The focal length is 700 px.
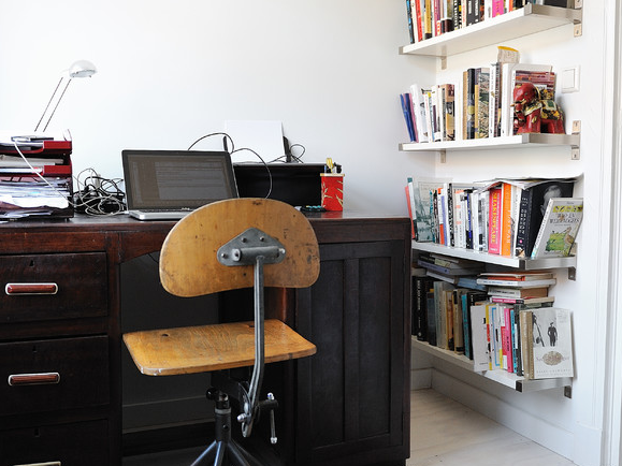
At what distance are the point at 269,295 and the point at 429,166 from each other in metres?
1.27

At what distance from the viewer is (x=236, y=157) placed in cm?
271

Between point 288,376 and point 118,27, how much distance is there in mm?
1434

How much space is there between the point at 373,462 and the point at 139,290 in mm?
1065

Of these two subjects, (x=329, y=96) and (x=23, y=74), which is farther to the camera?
(x=329, y=96)

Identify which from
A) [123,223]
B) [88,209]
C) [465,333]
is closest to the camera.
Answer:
[123,223]

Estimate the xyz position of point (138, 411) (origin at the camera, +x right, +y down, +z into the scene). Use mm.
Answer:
(-648, 673, 2681)

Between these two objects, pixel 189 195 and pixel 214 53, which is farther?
pixel 214 53

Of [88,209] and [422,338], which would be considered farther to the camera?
[422,338]

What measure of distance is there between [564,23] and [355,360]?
1.38 metres

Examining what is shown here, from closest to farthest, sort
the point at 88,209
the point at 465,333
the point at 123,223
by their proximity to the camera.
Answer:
the point at 123,223, the point at 88,209, the point at 465,333

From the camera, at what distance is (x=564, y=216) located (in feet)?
7.72

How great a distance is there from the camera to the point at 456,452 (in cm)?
251

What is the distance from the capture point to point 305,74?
9.59 feet

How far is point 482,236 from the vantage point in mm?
2609

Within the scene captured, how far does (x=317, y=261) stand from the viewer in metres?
1.79

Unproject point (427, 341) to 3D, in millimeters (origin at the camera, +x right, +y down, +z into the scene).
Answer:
(495, 464, 2962)

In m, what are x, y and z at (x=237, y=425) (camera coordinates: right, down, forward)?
(-0.25, 0.66, 2.43)

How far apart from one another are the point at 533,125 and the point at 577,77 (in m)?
0.22

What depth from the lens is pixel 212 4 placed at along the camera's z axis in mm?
2752

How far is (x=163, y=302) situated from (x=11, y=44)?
1.05m

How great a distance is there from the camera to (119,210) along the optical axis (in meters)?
2.38

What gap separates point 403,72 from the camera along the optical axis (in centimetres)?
312
